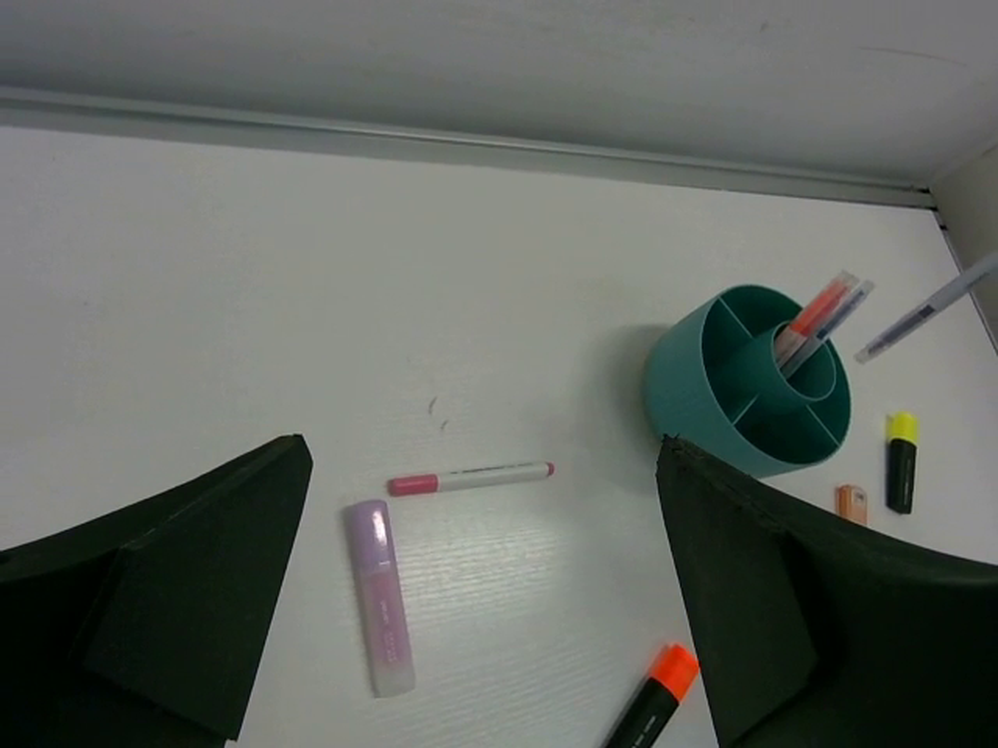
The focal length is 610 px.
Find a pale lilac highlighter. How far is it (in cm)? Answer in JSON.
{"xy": [371, 549], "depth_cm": 38.7}
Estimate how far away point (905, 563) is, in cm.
7.0
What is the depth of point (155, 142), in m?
0.44
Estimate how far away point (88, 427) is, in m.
0.36
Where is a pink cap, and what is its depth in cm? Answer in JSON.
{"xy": [414, 483], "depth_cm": 41.7}
